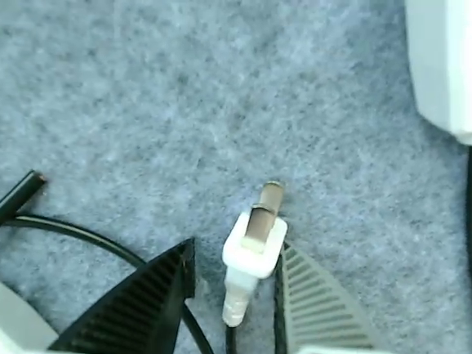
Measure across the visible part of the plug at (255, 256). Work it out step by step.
Real size ~ 1.6 cm
Edge pixels: (226, 240), (274, 266)
Size in pixels = sqrt((274 - 226)**2 + (266 - 240)**2) = 55 px
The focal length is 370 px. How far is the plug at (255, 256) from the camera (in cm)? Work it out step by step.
Distance from the camera = focal length * real size / size in pixels = 370 * 1.6 / 55 = 10.8 cm
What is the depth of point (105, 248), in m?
0.117
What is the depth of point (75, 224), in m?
0.115
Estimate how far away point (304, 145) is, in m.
0.105
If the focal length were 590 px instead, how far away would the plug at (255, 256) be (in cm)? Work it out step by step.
Distance from the camera = focal length * real size / size in pixels = 590 * 1.6 / 55 = 17.2 cm
